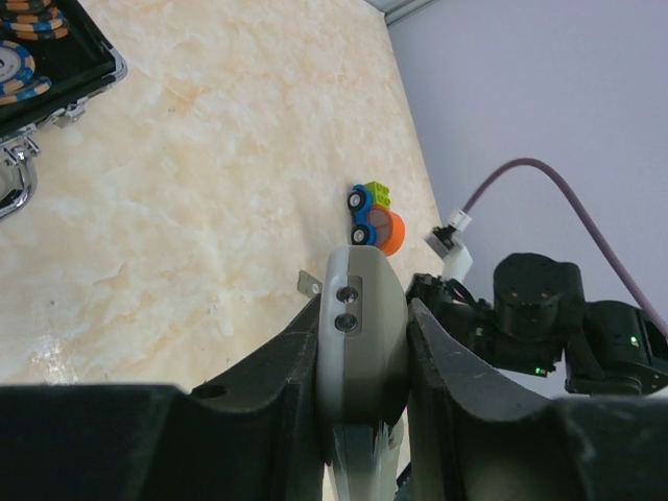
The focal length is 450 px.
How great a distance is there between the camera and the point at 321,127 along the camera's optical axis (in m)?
0.583

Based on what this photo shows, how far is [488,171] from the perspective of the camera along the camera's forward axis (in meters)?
0.848

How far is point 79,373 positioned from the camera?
0.952ft

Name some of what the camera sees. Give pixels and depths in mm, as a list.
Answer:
- remote control (365, 350): 98 mm

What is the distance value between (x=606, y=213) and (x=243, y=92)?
63.5cm

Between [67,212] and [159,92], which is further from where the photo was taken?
[159,92]

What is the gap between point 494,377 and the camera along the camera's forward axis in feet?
0.266

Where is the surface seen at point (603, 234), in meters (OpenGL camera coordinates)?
(0.471, 0.028, -0.752)

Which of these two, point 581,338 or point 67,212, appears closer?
point 67,212

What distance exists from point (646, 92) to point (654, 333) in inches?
19.86

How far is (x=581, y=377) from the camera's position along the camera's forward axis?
0.359m

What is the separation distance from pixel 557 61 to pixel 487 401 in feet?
2.805

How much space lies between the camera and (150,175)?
36.4 centimetres

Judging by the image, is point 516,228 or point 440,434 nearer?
point 440,434

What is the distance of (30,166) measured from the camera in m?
0.270

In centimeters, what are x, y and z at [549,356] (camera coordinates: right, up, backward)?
(19.1, -9.4, -38.5)

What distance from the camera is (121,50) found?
1.208 feet

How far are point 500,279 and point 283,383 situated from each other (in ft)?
1.064
